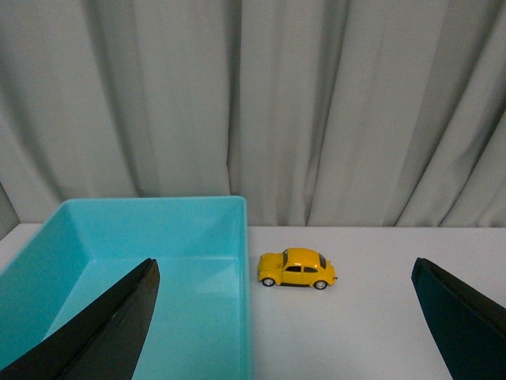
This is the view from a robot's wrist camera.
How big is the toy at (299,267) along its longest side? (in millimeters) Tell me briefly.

Approximately 103mm.

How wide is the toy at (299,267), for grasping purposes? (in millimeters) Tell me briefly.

The toy at (299,267): about 49mm.

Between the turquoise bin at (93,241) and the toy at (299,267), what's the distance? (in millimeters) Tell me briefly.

It's about 292mm.

